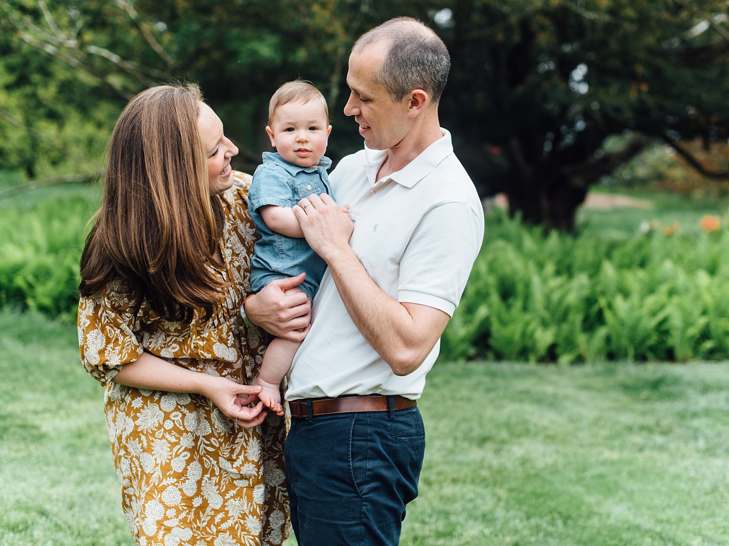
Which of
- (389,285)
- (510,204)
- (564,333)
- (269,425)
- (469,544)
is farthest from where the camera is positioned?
(510,204)

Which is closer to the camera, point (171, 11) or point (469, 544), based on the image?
point (469, 544)

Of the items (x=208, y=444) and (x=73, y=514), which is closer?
(x=208, y=444)

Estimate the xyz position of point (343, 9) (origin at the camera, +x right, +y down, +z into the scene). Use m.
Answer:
(-0.28, -3.56, 9.61)

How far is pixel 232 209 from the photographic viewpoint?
2203 mm

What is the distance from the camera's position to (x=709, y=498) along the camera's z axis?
168 inches

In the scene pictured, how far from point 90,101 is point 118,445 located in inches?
469

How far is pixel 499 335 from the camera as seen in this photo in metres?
6.91

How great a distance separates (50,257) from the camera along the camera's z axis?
24.7ft

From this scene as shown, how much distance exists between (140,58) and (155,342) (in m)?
10.8

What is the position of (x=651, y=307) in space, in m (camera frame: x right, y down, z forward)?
(2.84, 0.34, 7.03)

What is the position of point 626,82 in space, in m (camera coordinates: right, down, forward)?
(3.54, -2.58, 9.62)

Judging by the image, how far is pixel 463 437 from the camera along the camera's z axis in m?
5.24

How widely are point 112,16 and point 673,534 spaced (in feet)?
28.5

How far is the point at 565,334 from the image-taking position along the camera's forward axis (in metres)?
6.98

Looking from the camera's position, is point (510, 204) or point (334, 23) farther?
point (510, 204)

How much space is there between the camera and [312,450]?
1999 mm

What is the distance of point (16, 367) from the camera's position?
5901mm

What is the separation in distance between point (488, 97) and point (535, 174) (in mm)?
2235

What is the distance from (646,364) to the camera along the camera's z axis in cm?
693

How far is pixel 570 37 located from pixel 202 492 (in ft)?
31.9

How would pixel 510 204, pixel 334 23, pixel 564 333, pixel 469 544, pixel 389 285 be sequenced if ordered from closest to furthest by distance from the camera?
1. pixel 389 285
2. pixel 469 544
3. pixel 564 333
4. pixel 334 23
5. pixel 510 204

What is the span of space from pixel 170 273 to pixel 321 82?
8.38m
